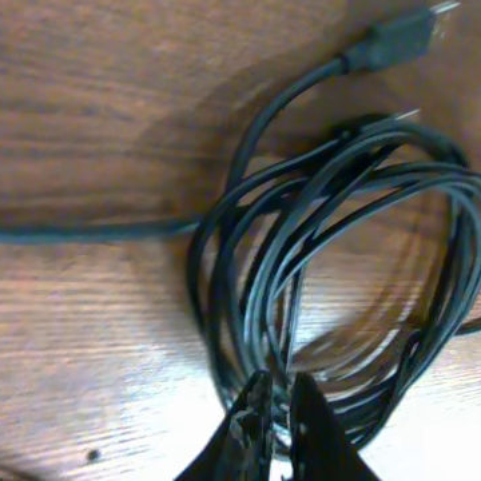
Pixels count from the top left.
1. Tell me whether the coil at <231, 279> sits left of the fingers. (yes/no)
Yes
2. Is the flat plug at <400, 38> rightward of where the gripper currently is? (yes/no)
Yes
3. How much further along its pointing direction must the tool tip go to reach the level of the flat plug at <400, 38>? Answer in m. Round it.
Still 0.08 meters.
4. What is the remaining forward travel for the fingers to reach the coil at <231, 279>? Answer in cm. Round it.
Around 4 centimeters to go.
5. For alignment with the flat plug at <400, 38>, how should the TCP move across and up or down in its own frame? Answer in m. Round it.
The gripper should go 0.04 meters to the right and 0.07 meters up.
